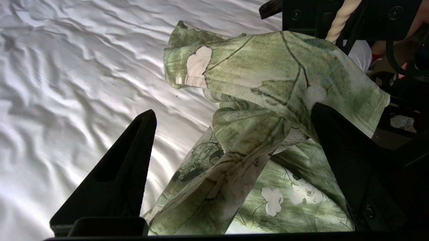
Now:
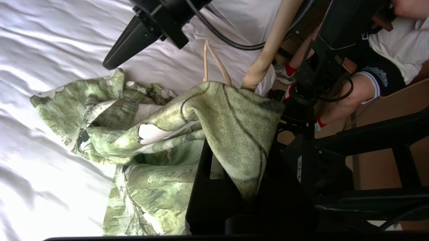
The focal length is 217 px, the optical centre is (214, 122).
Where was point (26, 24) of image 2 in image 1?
[153, 21]
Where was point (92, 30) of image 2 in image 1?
[200, 21]
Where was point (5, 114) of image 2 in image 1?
[148, 95]
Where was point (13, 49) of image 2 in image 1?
[146, 41]
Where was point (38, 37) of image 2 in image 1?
[162, 31]
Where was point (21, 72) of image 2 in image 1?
[154, 60]
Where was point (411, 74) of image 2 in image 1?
out of view
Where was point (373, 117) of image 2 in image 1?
out of view
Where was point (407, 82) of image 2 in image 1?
out of view
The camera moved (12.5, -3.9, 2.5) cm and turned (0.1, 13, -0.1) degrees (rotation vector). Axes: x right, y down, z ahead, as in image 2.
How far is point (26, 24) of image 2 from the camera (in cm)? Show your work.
Match in image 1: (153, 21)
Lens distortion: small
Without the rotation = (153, 21) rotated by (-0.1, -13, 0.1) degrees = (95, 11)
Shift in x = 95 − 26 = 69 px
Pixels from centre = 95 − 214 = -119 px
Depth = (focal length × move right − pixels from centre × move ahead) / shift = (217 × 12.5 − (-119) × 2.5) / 69 = (2712.5 − (-297.5)) / 69 = 3010 / 69 = 43.6 cm
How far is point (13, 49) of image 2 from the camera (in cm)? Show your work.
Match in image 1: (146, 41)
Lens distortion: small
Without the rotation = (146, 41) rotated by (-0.1, -13, 0.1) degrees = (87, 33)
Shift in x = 87 − 13 = 74 px
Pixels from centre = 87 − 214 = -127 px
Depth = (focal length × move right − pixels from centre × move ahead) / shift = (217 × 12.5 − (-127) × 2.5) / 74 = (2712.5 − (-317.5)) / 74 = 3030 / 74 = 40.9 cm
